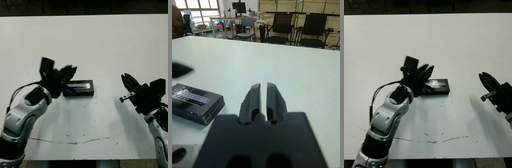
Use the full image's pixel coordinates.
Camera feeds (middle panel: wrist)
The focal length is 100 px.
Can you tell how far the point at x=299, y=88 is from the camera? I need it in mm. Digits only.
268
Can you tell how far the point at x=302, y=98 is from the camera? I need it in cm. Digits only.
23.4
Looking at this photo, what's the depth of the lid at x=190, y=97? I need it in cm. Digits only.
20.6
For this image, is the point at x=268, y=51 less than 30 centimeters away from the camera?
no
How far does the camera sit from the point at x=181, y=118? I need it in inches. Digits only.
7.7
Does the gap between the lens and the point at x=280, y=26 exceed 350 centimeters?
no
